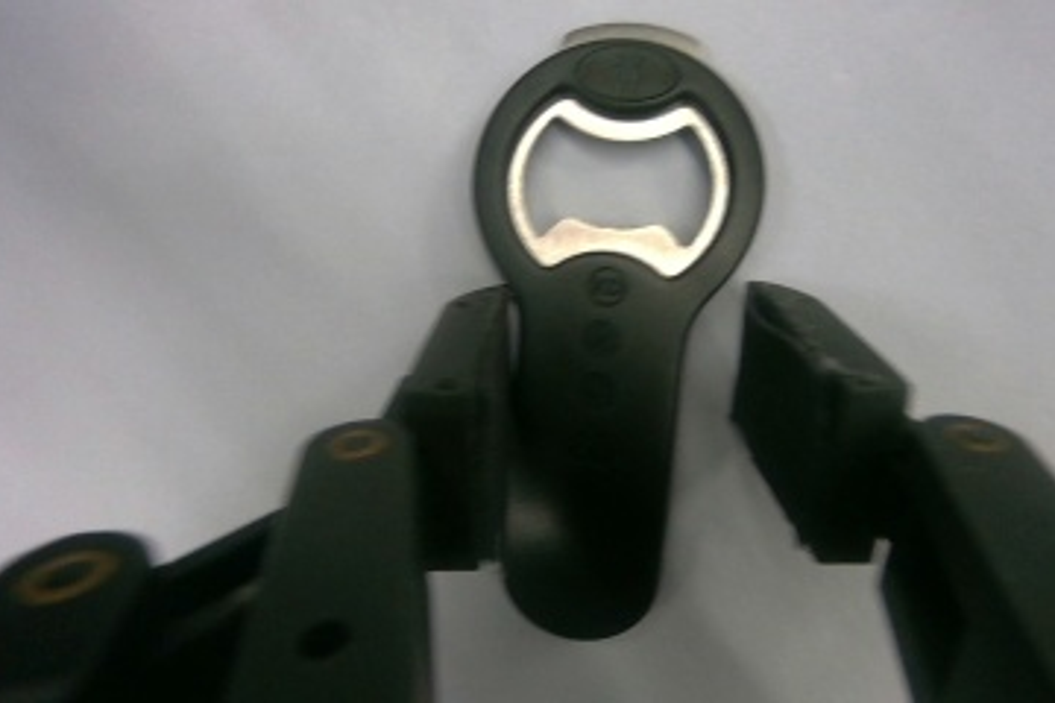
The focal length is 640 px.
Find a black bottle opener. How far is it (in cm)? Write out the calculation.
Location: (613, 285)
Endpoints: (507, 585), (658, 41)
Apparent size = √((658 − 507)² + (585 − 41)²) = 565 px
Physical size ≈ 8.7 cm
Distance = focal length × physical size ÷ apparent size = 640 × 8.7 ÷ 565 = 9.9 cm
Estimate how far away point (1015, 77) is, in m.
0.102
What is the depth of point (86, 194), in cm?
11.6
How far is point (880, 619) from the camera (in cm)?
10.7
